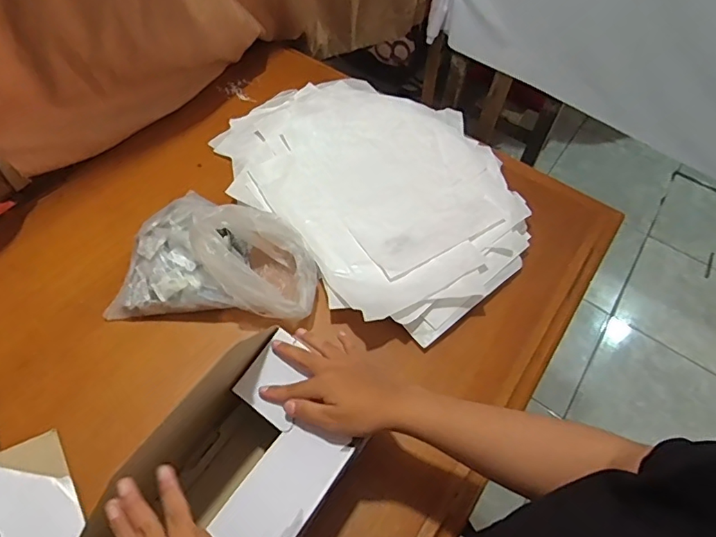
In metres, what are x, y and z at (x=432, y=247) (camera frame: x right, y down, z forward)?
(0.108, -0.034, 0.737)

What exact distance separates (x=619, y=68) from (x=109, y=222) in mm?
1159

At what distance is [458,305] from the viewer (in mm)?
690

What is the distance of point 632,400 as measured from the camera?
1508mm

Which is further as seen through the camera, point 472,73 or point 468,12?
point 472,73

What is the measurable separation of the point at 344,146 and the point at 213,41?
0.294 metres

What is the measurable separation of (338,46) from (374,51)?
2.944 ft

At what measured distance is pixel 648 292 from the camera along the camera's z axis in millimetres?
1705

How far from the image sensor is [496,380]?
67.2 centimetres

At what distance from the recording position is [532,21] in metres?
1.248

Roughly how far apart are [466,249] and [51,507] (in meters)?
0.596

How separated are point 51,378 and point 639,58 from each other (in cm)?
129.6

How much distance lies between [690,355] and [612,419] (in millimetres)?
374

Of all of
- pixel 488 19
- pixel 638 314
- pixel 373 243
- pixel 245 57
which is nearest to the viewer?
pixel 373 243

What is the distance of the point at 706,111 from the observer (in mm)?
1028

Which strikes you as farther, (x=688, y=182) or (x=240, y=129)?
(x=688, y=182)

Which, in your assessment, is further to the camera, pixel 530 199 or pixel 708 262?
pixel 708 262

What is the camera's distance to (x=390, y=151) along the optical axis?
2.758 feet

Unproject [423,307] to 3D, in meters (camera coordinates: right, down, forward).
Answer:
(0.087, 0.052, 0.685)

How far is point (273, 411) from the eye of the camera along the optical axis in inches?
21.35

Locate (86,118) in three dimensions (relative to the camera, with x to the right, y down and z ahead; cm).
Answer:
(-44.7, -24.8, 78.0)

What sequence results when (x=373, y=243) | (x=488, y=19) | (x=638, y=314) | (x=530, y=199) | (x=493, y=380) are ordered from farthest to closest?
(x=638, y=314) → (x=488, y=19) → (x=530, y=199) → (x=373, y=243) → (x=493, y=380)

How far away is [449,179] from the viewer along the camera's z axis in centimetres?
81.5
